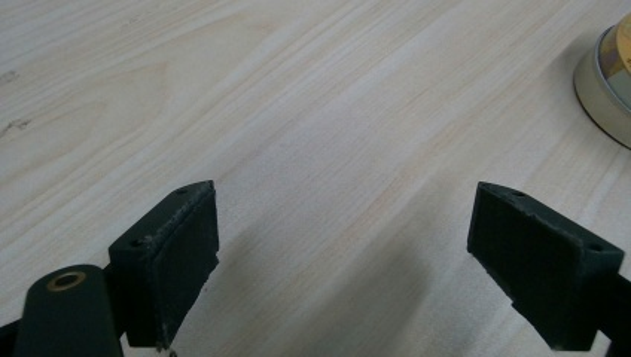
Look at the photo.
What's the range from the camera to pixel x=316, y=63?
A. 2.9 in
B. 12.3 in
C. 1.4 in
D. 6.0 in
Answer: D. 6.0 in
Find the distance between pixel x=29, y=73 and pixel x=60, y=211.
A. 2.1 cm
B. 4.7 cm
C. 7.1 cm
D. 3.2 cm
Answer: C. 7.1 cm
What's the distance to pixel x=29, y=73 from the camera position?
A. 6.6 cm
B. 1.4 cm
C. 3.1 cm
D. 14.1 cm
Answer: D. 14.1 cm
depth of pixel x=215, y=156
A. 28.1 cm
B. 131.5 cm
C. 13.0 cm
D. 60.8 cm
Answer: C. 13.0 cm
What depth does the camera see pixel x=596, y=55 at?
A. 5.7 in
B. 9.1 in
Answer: A. 5.7 in
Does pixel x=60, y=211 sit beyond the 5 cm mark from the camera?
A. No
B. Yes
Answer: B. Yes
